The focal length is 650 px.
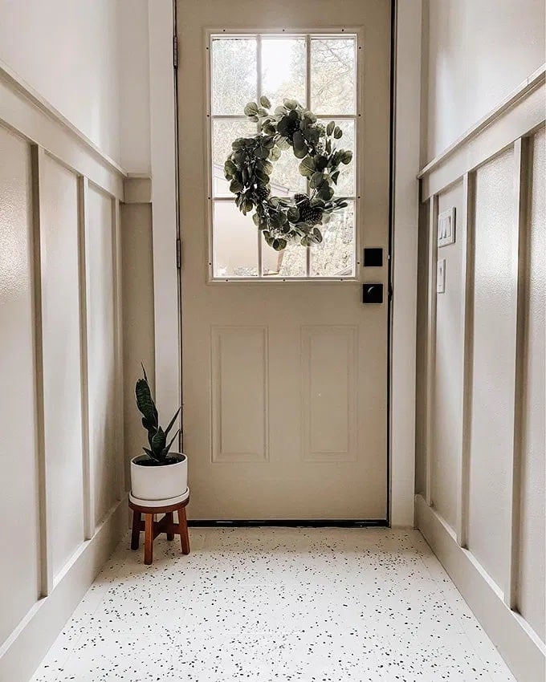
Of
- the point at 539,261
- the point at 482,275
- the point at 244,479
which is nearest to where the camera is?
the point at 539,261

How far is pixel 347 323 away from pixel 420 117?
3.02 feet

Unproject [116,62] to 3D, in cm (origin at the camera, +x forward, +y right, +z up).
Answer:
(272, -65, 116)

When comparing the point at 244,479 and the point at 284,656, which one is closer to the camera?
the point at 284,656

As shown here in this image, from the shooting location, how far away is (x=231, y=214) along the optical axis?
2.84 m

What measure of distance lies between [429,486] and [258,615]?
0.95 meters

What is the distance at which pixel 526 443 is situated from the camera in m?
1.66

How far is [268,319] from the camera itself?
2848 mm

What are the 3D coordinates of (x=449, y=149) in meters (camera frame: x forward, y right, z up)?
(2.25, 0.61, 0.66)

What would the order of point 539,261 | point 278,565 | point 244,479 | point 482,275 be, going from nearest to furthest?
point 539,261, point 482,275, point 278,565, point 244,479

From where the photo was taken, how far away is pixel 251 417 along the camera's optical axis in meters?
2.88

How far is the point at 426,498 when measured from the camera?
106 inches

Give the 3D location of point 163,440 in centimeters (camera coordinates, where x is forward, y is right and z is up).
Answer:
(254, -43, -38)

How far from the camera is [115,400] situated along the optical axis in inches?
106

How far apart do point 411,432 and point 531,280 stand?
1334 mm

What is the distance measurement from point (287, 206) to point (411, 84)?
2.49 ft

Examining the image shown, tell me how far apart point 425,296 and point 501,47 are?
1.13 metres

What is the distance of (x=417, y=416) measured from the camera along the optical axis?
9.34 feet

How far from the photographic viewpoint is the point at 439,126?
251 cm

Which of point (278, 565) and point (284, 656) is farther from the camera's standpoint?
point (278, 565)

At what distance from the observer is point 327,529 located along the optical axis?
9.33ft

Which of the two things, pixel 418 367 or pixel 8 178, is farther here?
pixel 418 367

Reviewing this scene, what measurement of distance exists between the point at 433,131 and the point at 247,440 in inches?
59.1
